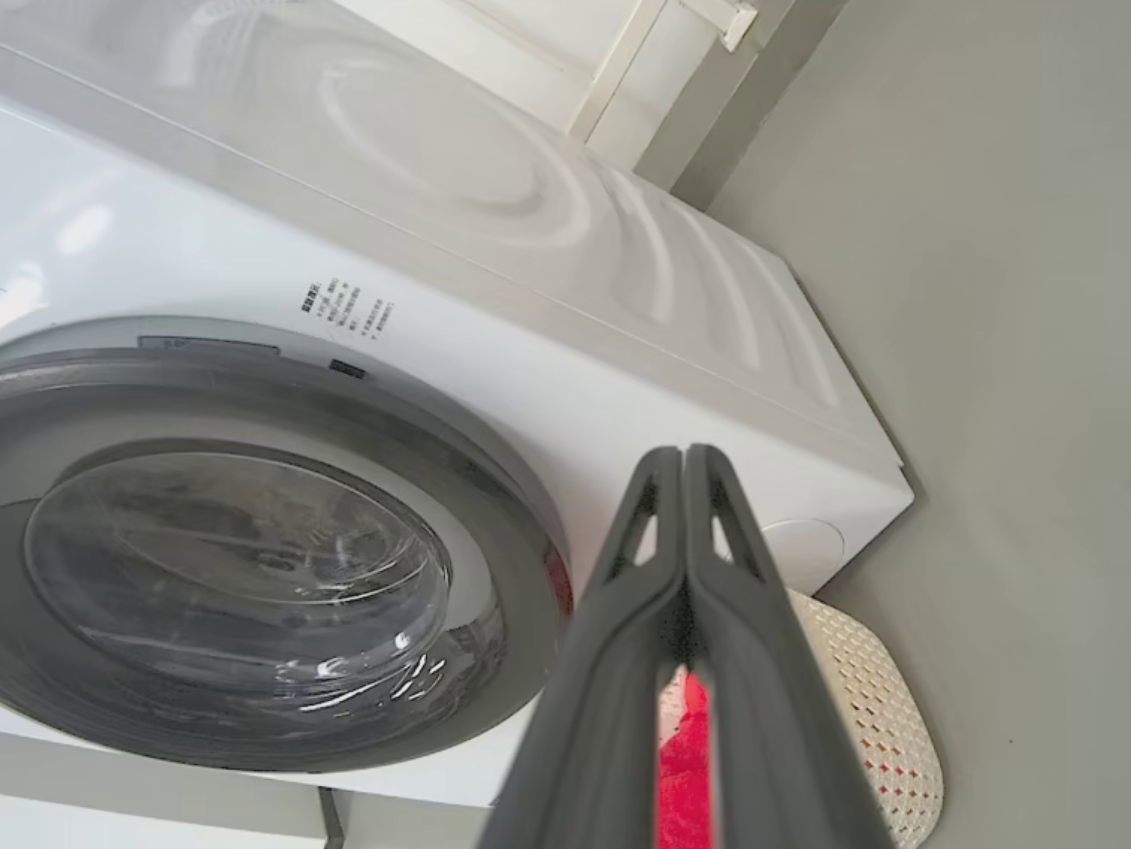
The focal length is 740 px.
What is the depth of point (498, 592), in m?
0.525
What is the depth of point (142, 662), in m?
0.585
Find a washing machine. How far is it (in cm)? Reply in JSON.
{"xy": [212, 344], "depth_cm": 40.0}
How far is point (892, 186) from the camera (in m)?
0.793
